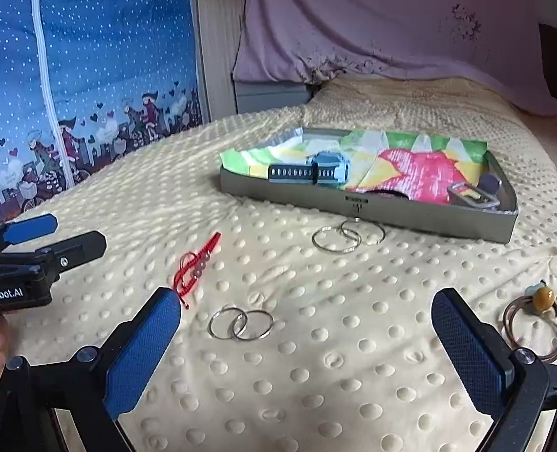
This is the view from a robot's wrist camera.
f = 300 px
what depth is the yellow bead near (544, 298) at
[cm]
Approximately 14.5 centimeters.
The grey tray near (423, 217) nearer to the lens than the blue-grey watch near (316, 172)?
Yes.
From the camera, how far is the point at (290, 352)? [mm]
Depth: 174 millimeters.
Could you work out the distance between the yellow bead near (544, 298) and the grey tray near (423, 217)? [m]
About 0.140 meters.
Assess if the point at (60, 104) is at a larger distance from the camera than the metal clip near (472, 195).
Yes.
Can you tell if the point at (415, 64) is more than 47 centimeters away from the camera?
Yes.
